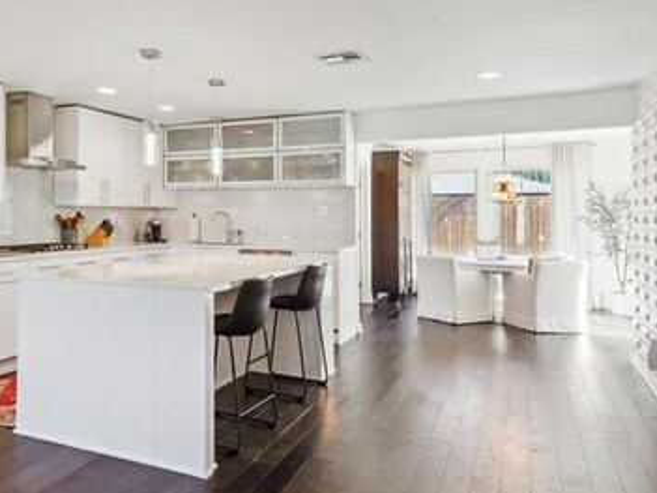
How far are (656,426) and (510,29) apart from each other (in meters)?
2.55

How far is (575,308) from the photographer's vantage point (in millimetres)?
6633

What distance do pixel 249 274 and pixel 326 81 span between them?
7.01 ft

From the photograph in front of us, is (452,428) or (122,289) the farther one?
(452,428)

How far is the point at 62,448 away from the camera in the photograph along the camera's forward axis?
2965 millimetres

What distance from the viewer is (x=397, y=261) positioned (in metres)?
8.51

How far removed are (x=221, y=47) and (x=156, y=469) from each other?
2.57 metres

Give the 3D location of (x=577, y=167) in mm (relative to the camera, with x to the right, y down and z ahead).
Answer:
(3328, -1109, 8502)

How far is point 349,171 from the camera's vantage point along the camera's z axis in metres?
6.12

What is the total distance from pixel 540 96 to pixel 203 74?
10.6ft

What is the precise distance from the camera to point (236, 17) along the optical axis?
9.98ft

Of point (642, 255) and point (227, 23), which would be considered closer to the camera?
point (227, 23)

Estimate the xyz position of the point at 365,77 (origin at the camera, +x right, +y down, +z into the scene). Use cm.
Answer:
(28, -137, 462)

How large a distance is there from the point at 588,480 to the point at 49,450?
9.02 feet

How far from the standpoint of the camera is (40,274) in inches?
119

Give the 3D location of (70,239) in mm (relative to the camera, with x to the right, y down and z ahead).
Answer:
(-2680, -71, 5466)

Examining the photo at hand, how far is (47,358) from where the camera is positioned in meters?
3.06

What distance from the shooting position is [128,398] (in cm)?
290

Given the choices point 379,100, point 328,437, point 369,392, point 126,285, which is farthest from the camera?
point 379,100

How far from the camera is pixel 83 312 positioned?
296cm

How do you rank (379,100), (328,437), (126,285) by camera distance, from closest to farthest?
(126,285), (328,437), (379,100)

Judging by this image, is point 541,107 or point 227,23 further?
point 541,107

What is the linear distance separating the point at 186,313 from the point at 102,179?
348cm
